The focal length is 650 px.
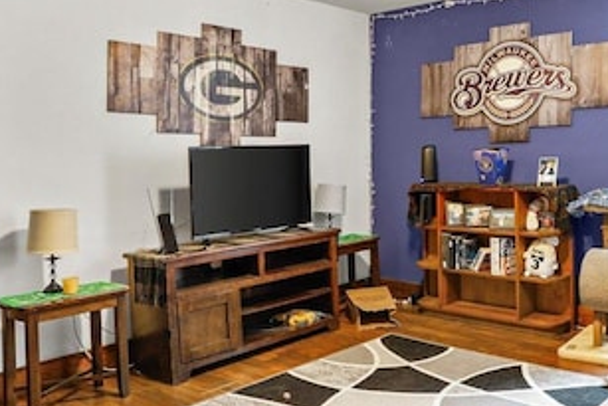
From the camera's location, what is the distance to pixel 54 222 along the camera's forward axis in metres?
3.41

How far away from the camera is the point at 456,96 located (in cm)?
497

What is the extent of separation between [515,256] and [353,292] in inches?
47.6

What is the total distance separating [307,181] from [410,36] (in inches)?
63.1

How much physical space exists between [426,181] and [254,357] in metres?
1.91

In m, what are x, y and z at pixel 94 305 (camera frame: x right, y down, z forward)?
(-1.03, 0.51, 3.45)

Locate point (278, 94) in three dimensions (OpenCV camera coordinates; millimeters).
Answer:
(-178, -815, 4859)

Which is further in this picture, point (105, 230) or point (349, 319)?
point (349, 319)

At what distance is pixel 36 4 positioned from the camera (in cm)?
366

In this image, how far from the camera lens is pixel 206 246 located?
402 centimetres

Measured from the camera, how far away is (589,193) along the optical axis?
13.8ft

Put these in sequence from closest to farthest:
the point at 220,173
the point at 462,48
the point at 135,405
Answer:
1. the point at 135,405
2. the point at 220,173
3. the point at 462,48

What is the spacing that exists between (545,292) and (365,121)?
2.07 meters

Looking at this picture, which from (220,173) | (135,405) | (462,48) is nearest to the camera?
(135,405)

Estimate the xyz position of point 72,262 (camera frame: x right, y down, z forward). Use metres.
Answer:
(-1.29, 0.33, 3.89)

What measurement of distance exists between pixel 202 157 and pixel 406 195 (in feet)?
6.58

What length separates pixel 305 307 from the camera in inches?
186

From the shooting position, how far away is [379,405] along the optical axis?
3.20 meters

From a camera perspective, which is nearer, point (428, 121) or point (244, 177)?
point (244, 177)

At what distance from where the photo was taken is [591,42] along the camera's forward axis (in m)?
4.19

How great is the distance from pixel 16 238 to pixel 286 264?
1654 millimetres

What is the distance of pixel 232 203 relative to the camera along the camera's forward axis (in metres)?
4.19
